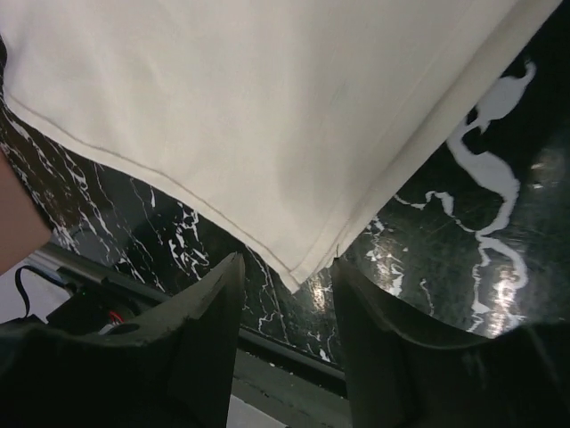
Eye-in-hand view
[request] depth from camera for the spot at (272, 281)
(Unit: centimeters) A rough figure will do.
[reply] 24 centimeters.
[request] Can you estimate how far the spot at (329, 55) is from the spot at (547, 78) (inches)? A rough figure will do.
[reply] 3 inches.
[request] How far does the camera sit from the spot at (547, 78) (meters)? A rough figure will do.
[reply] 0.10 meters.
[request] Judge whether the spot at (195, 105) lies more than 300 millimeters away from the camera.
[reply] No.
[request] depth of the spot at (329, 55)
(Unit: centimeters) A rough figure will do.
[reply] 13 centimeters.
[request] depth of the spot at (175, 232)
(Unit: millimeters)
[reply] 278 millimeters.
